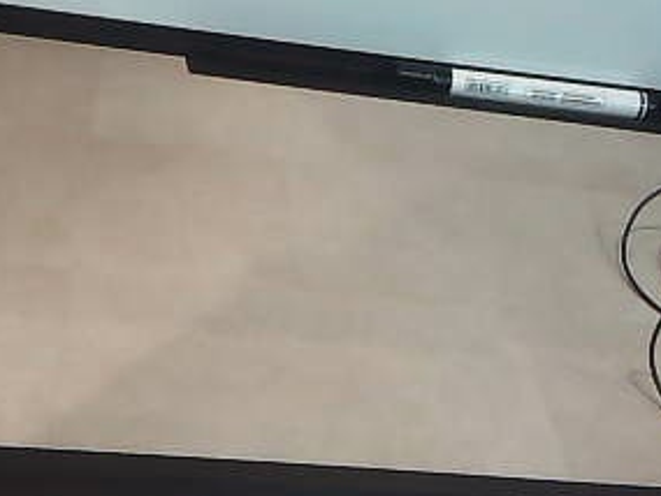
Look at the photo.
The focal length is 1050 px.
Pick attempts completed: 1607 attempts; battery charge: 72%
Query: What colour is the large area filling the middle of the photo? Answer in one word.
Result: Beige
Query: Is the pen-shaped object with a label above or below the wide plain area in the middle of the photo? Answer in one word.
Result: Above
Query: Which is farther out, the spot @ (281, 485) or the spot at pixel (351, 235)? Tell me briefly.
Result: Farther: the spot at pixel (351, 235)
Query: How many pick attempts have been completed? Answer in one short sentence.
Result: 1607 pick attempts have been completed.
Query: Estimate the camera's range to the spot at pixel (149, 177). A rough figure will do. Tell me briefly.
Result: About 158 centimetres from the camera.
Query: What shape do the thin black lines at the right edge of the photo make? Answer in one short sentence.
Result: They make curved loops that are partly cut off by the edge.
